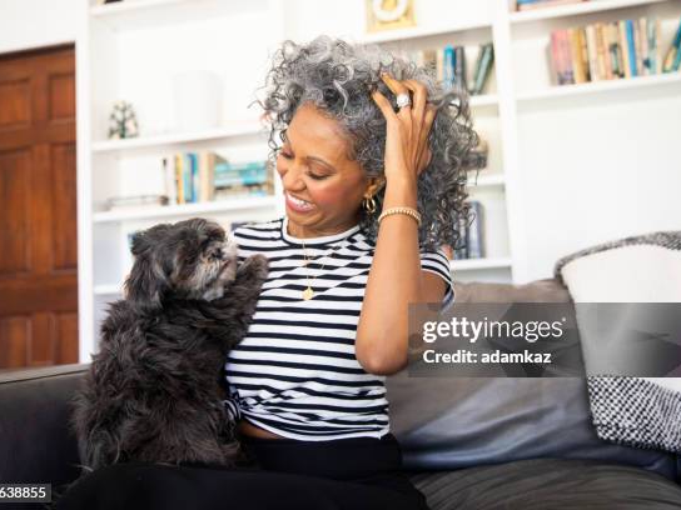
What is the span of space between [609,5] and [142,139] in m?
2.27

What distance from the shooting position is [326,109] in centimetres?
118

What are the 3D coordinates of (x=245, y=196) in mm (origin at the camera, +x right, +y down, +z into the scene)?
(-467, -288, 3179)

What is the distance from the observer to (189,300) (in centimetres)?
139

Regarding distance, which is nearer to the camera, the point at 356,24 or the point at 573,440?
the point at 573,440

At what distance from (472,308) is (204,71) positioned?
2.37 m

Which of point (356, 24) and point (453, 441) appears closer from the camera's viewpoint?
point (453, 441)

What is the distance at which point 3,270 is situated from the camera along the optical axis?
397 centimetres

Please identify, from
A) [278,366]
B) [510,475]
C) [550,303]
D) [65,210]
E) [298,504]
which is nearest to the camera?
[298,504]

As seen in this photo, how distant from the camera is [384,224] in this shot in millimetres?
1034

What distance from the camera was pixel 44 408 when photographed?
4.32ft

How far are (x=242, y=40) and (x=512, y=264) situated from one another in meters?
1.89

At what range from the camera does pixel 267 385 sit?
1.15 meters

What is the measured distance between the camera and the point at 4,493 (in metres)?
1.16

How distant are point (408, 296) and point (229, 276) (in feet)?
1.63

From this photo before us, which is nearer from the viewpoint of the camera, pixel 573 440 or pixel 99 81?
pixel 573 440

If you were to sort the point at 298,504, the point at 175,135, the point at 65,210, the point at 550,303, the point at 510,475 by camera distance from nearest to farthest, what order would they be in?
the point at 298,504 < the point at 510,475 < the point at 550,303 < the point at 175,135 < the point at 65,210

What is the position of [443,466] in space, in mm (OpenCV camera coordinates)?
(275, 566, 1716)

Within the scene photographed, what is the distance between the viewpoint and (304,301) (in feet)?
3.87

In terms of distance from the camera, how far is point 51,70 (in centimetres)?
389

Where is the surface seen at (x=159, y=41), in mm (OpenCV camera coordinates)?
(-1015, -1198, 3609)

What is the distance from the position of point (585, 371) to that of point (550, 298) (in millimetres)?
241

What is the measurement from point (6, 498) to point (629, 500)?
1194mm
